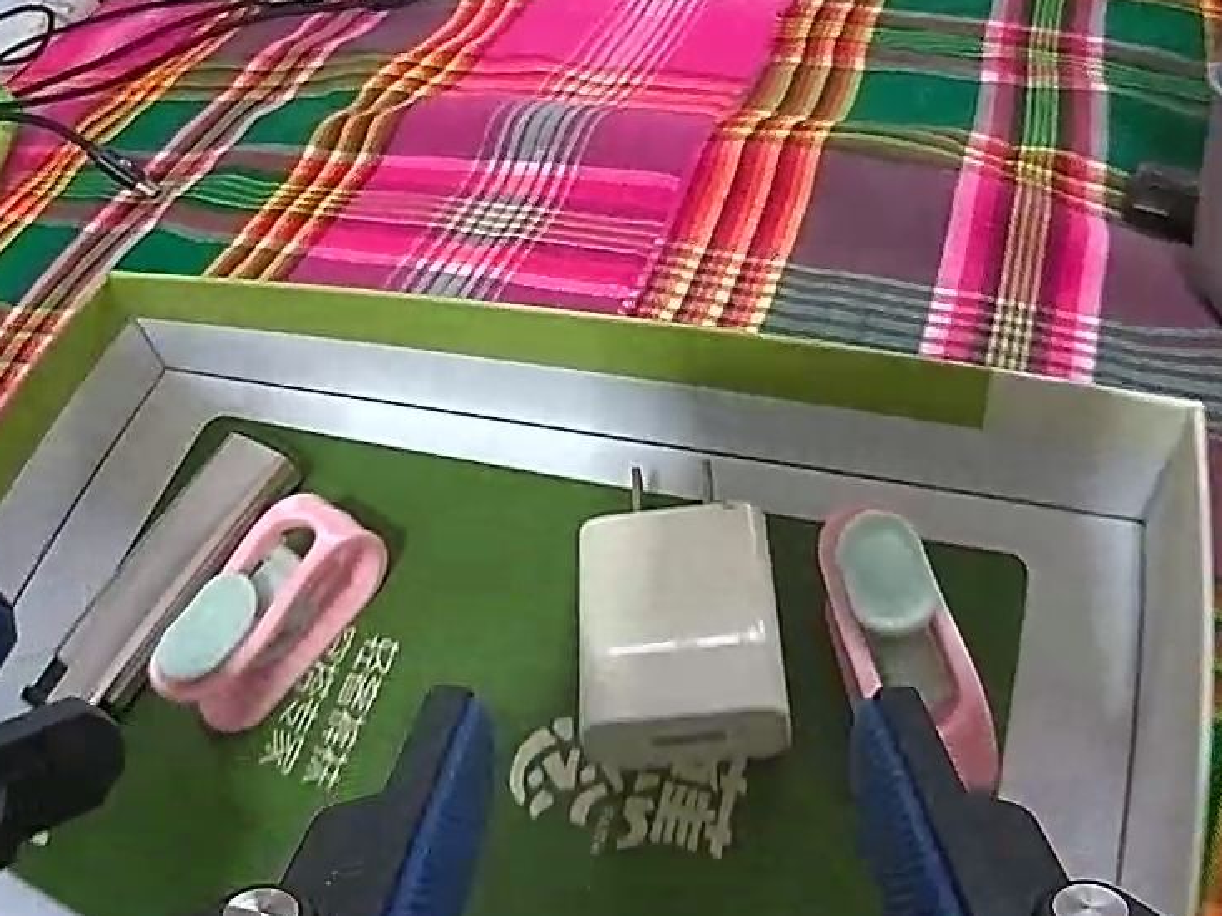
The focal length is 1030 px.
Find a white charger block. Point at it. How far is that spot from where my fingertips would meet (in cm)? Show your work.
Where the fingertips would meet: pixel (671, 742), depth ≈ 12.9 cm
White charger block: pixel (674, 586), depth ≈ 16.5 cm
Ahead = object depth - fingertip depth = 16.5 - 12.9 = 3.6 cm
Right of the fingertips ≈ 0.1 cm
Down from the fingertips ≈ -1.6 cm
Distance = √(ahead² + right² + down²) = √(3.6² + 0.1² + (-1.6)²) = 3.9 cm
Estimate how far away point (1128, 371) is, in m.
0.208
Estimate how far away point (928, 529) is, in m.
0.187
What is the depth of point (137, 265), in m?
0.276
